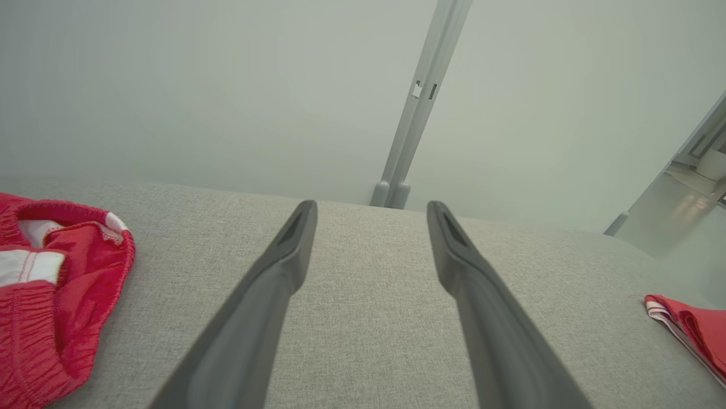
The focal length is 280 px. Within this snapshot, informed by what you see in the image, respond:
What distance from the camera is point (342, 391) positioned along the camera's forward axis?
173mm

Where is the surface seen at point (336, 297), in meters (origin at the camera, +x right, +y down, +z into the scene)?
(-0.022, 0.087, 0.231)

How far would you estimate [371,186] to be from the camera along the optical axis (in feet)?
2.29

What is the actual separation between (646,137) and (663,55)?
0.798 ft

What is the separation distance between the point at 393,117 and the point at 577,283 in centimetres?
44.4

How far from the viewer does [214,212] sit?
0.29 m

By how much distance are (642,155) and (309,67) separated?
1017mm

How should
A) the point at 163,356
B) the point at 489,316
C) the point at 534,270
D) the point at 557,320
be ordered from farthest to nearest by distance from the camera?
the point at 534,270 > the point at 557,320 > the point at 163,356 > the point at 489,316

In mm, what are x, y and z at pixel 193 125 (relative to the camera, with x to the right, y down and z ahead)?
(-336, -136, 536)

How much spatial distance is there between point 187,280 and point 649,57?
1.03m

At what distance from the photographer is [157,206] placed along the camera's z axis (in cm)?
27.2

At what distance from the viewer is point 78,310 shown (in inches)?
6.13

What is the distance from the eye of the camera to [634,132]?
755 millimetres

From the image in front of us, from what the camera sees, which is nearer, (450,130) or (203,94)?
(203,94)

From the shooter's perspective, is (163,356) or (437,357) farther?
(437,357)

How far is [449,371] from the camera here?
7.88 inches

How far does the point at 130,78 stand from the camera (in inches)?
18.24
